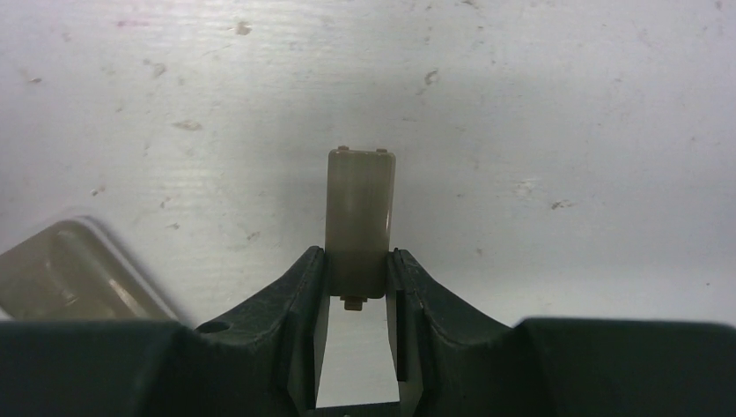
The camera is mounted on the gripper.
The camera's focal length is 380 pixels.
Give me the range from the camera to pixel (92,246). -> Close to 159 millimeters.
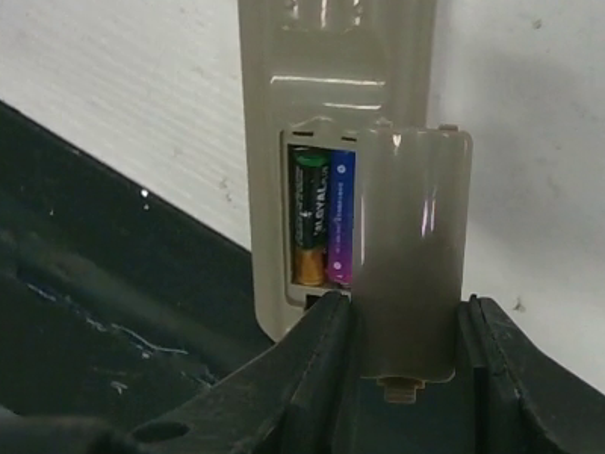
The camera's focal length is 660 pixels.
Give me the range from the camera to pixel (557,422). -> Close to 70 millimeters.
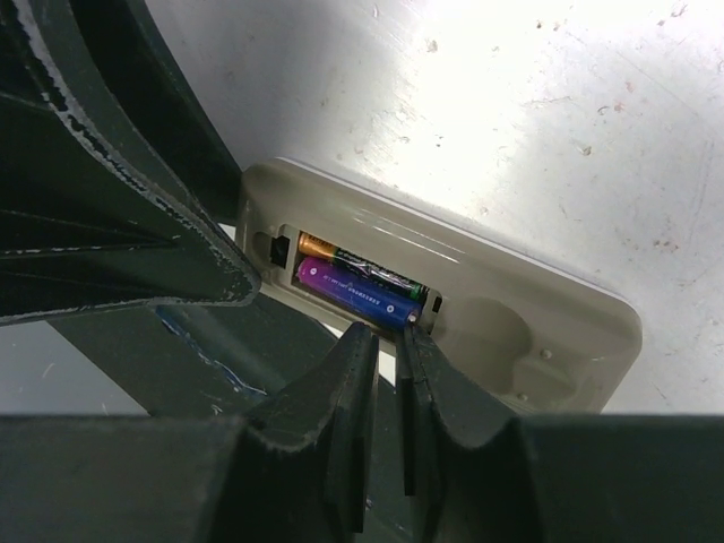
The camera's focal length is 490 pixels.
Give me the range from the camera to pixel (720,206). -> Close to 119 millimeters.
